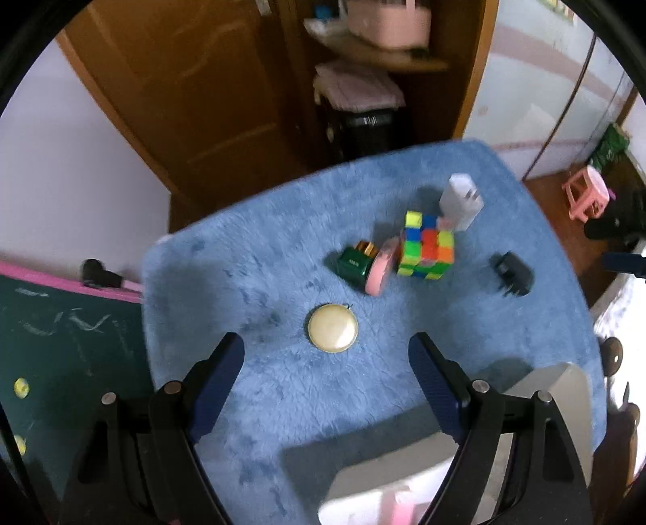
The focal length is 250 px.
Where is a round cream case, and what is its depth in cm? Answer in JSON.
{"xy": [333, 329], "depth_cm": 25.0}
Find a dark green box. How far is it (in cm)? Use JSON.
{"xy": [355, 263], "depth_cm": 25.2}
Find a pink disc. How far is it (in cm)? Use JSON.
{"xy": [382, 267], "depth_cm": 23.8}
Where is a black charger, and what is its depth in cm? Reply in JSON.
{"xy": [511, 273], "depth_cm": 24.4}
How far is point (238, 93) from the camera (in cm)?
83.3
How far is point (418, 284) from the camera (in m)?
0.271
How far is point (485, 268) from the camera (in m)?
0.267
